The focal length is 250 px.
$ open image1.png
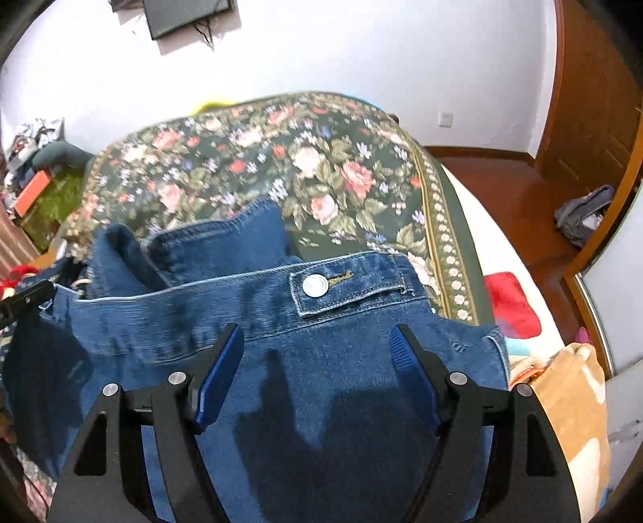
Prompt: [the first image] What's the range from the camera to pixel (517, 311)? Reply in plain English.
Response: In camera coordinates, pixel (517, 311) has a depth of 21.0 cm.

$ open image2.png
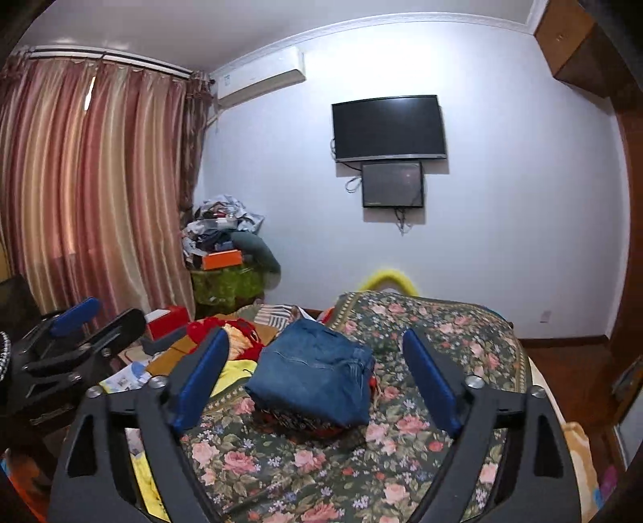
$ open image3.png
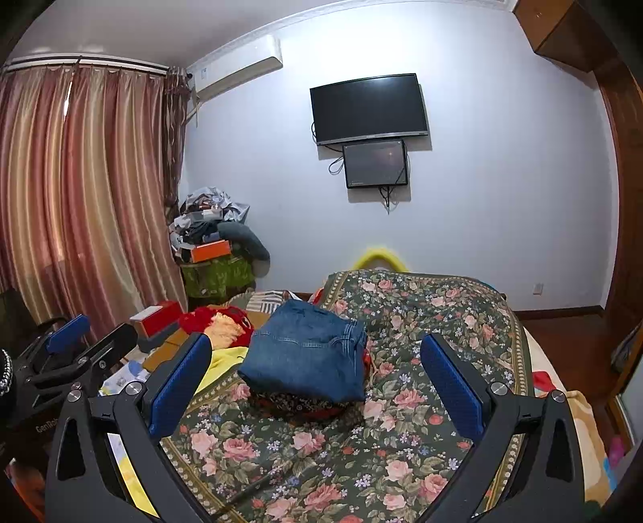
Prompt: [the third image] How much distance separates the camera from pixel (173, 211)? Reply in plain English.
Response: The estimated depth of pixel (173, 211) from the camera is 189.1 cm.

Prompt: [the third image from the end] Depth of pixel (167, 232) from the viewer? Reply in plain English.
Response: Seen from the camera, pixel (167, 232) lies at a depth of 15.7 cm.

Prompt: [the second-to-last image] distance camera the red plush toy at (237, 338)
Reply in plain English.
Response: Relative to the camera, the red plush toy at (237, 338) sits at a depth of 75.3 cm.

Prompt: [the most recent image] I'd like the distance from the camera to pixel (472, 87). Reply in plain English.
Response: Relative to the camera, pixel (472, 87) sits at a depth of 103.1 cm.

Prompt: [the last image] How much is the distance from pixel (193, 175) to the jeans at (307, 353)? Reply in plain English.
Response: The vector from pixel (193, 175) to the jeans at (307, 353) has a length of 213.7 cm.

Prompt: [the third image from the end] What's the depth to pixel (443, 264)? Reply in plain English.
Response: Along the camera's viewing axis, pixel (443, 264) is 24.3 cm out.

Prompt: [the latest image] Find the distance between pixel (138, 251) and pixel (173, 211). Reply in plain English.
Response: The actual distance between pixel (138, 251) and pixel (173, 211) is close to 57.6 cm.

